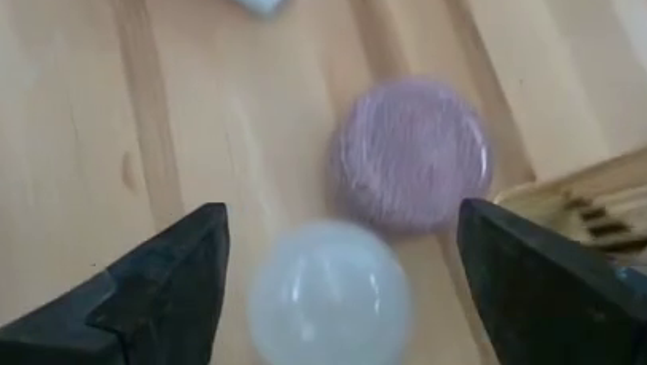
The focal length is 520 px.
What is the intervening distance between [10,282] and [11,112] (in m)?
0.069

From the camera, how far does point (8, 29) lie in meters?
0.211

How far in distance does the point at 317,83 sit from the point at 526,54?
0.110 metres

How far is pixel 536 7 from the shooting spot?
0.888 feet

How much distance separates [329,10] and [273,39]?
0.106 feet

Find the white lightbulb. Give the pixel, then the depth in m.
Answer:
[332, 308], 0.168 m

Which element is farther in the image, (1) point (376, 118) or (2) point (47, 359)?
(1) point (376, 118)

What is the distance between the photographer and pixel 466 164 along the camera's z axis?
0.638 ft

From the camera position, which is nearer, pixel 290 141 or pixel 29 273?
pixel 29 273

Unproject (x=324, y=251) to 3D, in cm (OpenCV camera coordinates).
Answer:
(0.0, 2.2, 17.3)

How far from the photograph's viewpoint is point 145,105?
0.217 m

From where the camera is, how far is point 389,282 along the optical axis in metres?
0.169

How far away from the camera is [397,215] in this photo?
0.613ft

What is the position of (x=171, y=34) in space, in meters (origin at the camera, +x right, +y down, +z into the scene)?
(-0.069, -0.067, 0.226)

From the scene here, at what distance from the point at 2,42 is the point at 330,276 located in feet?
0.560

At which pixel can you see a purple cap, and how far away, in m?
(410, 156), 0.191 m

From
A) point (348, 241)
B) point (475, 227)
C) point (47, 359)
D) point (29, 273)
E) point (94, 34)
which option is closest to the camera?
point (47, 359)

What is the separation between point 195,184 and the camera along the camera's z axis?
214mm

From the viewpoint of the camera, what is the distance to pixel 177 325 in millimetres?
74
